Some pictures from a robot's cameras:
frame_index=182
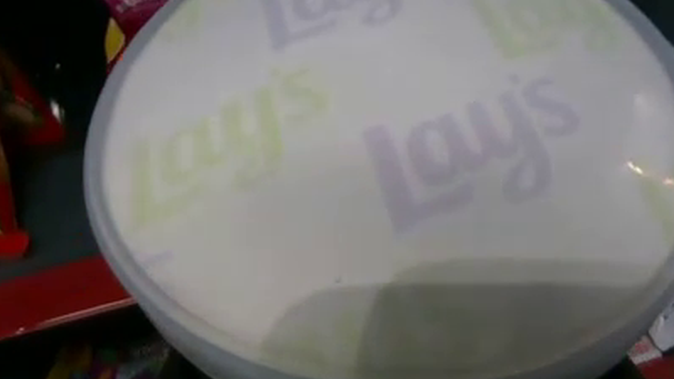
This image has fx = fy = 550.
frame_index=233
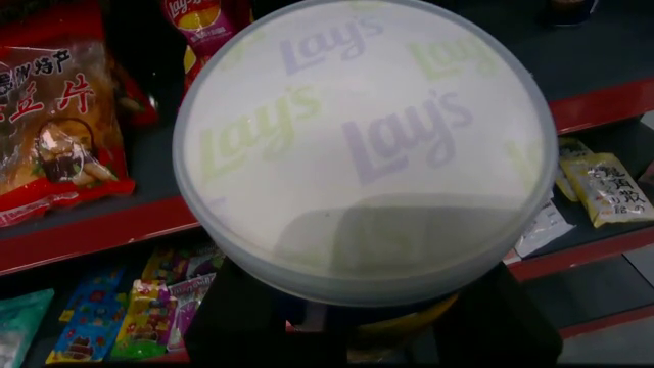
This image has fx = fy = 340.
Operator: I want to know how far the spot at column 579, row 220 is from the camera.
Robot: 704 millimeters
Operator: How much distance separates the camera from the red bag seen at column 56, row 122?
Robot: 363 millimeters
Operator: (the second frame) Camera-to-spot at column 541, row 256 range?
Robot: 665 millimeters
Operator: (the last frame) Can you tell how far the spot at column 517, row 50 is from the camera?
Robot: 430 millimeters
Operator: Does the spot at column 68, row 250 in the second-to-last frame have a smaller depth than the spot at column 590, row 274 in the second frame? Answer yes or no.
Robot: yes
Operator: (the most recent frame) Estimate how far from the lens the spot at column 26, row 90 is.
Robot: 381 millimeters
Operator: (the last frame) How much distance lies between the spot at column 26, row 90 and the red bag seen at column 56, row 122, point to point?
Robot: 68 millimeters
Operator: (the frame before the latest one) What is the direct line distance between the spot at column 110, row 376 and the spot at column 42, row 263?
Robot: 483 millimeters
